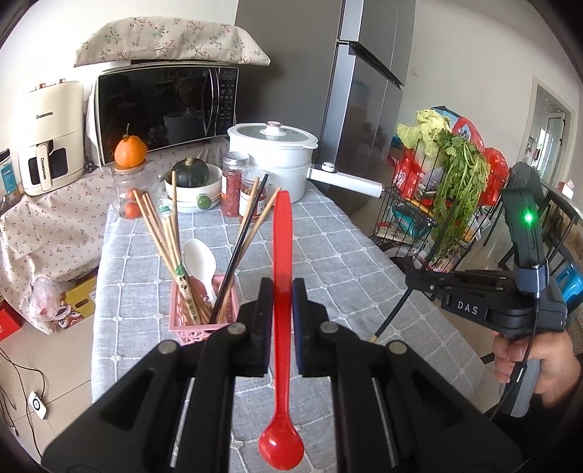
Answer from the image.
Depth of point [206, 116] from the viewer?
I'd say 61.5 cm.

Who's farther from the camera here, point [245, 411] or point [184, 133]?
That's point [184, 133].

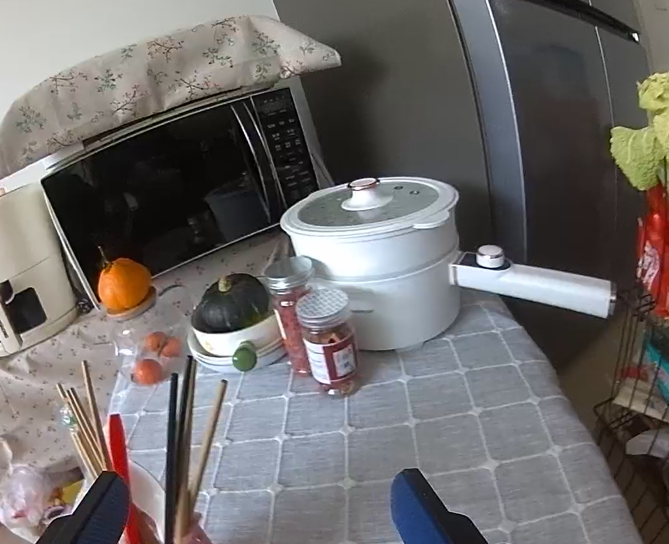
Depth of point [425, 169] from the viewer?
I'd say 74.4 cm.

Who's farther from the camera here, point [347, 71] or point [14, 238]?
That's point [347, 71].

